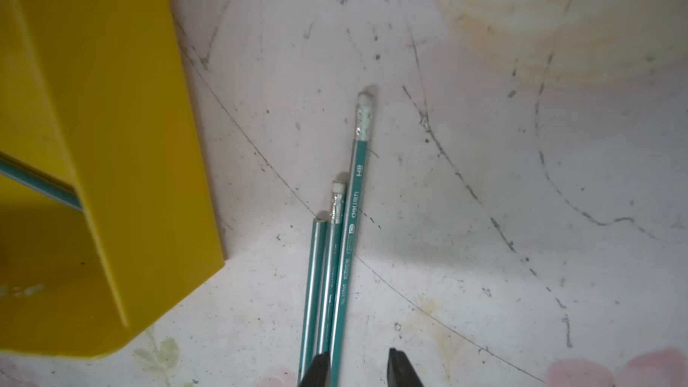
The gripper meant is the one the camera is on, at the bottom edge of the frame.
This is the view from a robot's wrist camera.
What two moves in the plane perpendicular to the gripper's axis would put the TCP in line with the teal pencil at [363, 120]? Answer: Move 0.1 inches to the right and 2.9 inches up.
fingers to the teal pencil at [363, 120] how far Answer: My estimate: 3.8 inches.
